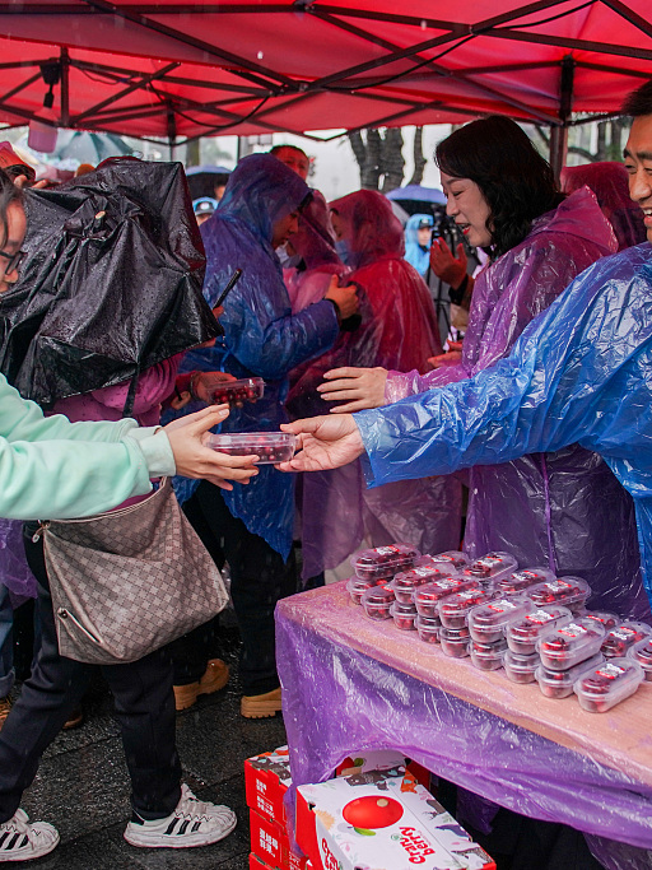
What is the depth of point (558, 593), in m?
2.078
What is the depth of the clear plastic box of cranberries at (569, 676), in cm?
171.2
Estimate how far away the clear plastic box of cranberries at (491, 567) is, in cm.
223.8
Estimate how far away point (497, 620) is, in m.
1.849
